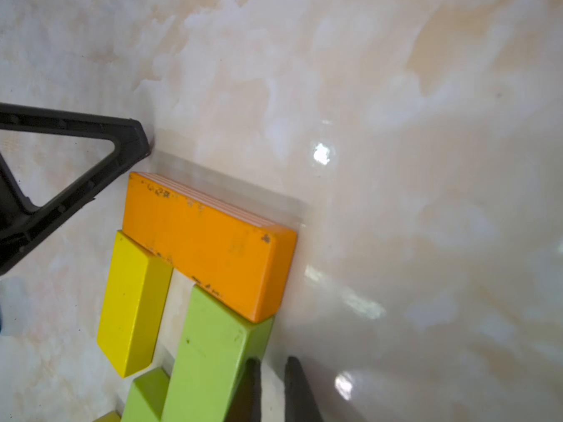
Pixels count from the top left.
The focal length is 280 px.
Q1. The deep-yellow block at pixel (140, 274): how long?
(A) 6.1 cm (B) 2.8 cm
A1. A

